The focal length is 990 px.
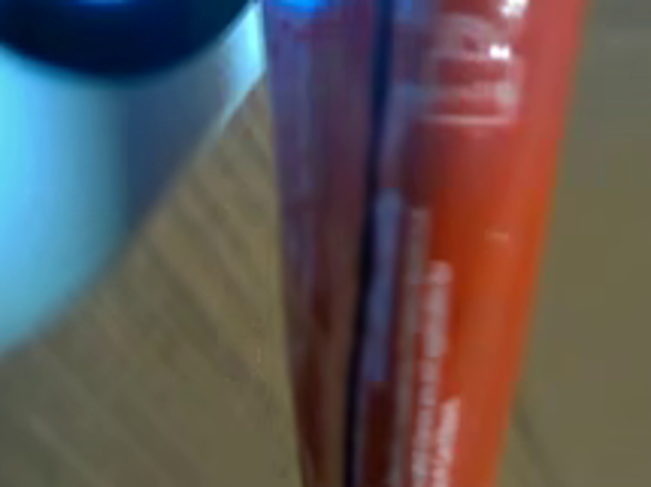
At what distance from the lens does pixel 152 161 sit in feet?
0.26

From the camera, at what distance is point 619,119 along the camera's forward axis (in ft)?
0.69

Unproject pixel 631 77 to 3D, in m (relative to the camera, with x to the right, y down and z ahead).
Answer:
(0.063, -0.034, 0.201)

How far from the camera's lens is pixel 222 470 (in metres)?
0.18

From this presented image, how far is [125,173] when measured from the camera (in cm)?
7.8

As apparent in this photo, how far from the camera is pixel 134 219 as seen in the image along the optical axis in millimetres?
81

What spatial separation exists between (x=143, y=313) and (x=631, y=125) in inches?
4.38

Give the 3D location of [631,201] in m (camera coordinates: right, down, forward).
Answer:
(0.071, -0.010, 0.223)

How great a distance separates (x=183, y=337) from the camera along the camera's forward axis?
0.17 metres

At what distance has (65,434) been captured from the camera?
151mm

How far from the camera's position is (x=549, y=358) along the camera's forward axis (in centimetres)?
27.6

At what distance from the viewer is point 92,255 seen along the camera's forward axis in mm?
80

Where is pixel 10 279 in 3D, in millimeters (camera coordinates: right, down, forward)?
(-24, 3, 76)

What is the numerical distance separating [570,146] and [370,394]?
0.531ft
